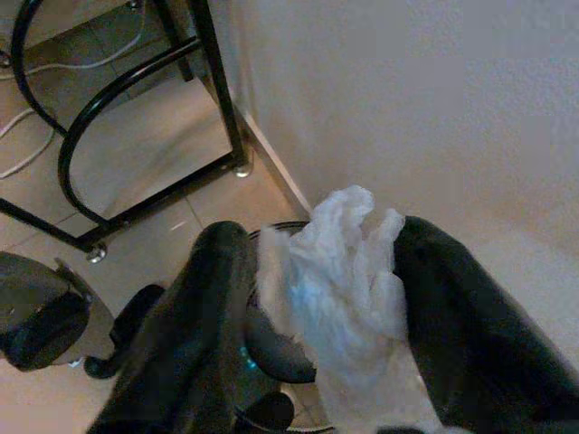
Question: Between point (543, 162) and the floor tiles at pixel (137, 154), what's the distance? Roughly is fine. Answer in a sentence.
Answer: Going straight from point (543, 162) to the floor tiles at pixel (137, 154) covers 748 millimeters.

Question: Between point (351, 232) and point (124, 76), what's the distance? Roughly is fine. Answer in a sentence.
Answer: Going straight from point (351, 232) to point (124, 76) covers 489 millimeters.

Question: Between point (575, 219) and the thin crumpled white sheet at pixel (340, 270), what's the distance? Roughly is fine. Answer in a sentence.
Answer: Going straight from point (575, 219) to the thin crumpled white sheet at pixel (340, 270) covers 159 millimeters.

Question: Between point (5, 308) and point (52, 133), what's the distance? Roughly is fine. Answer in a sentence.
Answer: Going straight from point (5, 308) to point (52, 133) covers 634 millimeters.

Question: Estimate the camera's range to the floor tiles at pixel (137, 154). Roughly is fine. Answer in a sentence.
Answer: The depth of the floor tiles at pixel (137, 154) is 770 millimeters.

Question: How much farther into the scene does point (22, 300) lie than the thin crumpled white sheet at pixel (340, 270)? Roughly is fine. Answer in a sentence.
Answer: Compared with the thin crumpled white sheet at pixel (340, 270), point (22, 300) is farther from the lens by 270 millimeters.

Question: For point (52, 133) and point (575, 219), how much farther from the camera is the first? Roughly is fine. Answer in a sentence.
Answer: Behind point (575, 219), at a greater camera distance, sits point (52, 133), by 661 millimeters.

